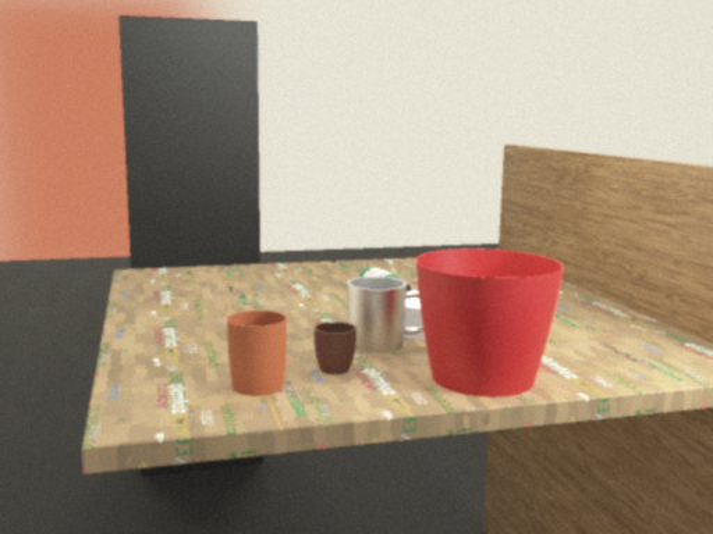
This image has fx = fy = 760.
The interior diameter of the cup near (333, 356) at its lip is 48 millimeters.
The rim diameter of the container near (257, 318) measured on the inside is 67 millimeters.
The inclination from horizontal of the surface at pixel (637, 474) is 90 deg.
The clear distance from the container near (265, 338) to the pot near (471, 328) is 160 millimeters.
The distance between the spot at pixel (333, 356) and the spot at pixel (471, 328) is 182 millimeters.
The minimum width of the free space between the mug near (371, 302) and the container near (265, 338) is 146 millimeters.
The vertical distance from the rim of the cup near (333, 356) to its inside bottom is 54 millimeters.
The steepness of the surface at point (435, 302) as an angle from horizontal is 82 deg.
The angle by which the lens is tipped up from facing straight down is 78 deg.
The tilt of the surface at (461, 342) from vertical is 10 deg.
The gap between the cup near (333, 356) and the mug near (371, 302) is 52 millimeters.
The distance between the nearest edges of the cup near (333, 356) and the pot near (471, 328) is 83 millimeters.
